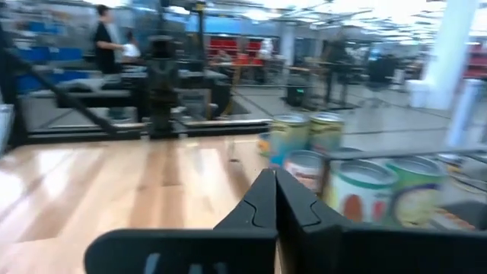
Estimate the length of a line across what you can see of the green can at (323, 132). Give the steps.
True size ≈ 5.9 cm
Endpoints: (309, 132), (343, 133)
Size in the image = sqrt((343 - 309)^2 + (133 - 132)^2) = 34 px
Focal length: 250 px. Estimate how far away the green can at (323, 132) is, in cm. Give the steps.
Depth = focal length * true size / size in the image = 250 * 5.9 / 34 = 43.4 cm
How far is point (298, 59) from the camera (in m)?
4.607
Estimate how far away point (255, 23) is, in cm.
435.6
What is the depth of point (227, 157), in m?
0.638
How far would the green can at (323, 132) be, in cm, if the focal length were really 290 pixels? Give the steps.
Depth = focal length * true size / size in the image = 290 * 5.9 / 34 = 50.3 cm
